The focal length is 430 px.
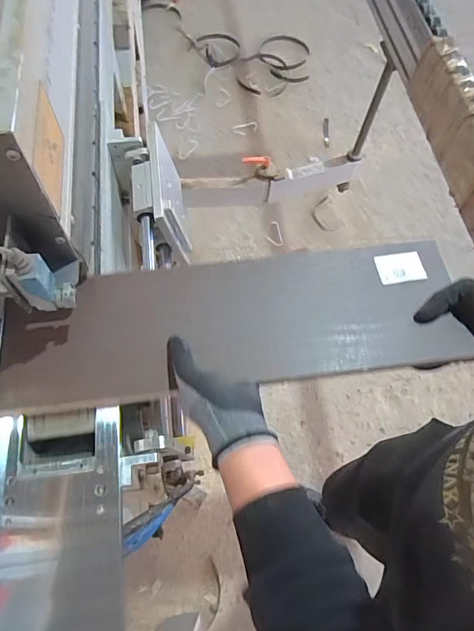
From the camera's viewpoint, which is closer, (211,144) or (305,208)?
(305,208)

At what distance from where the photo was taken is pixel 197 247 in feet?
5.627

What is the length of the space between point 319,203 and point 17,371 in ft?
5.208

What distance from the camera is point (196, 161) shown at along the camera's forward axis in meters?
1.987

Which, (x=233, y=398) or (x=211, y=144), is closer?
(x=233, y=398)

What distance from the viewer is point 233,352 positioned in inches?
20.08

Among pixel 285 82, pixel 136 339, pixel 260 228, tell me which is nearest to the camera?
pixel 136 339

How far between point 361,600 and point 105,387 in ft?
1.062

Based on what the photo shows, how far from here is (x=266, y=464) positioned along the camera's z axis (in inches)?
15.74

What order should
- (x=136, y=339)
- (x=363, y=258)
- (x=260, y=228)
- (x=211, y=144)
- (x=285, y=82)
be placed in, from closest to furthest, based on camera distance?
(x=136, y=339) < (x=363, y=258) < (x=260, y=228) < (x=211, y=144) < (x=285, y=82)

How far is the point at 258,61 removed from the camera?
2.342 meters

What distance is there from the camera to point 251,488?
1.258 ft

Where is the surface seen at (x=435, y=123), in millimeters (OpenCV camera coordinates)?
(395, -383, 879)

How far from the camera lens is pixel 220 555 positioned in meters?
1.241

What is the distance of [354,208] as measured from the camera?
73.93 inches

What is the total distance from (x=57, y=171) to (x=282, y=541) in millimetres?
420

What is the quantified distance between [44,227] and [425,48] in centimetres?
84.6

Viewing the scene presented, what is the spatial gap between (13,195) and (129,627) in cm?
123.8

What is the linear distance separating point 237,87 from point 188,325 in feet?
6.871

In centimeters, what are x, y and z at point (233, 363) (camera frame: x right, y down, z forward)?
(-0.5, 5.6, 49.7)

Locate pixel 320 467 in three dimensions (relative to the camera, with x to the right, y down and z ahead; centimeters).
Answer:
(26.3, 49.1, 136.8)

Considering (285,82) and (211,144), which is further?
(285,82)

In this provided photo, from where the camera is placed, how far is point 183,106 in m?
2.151
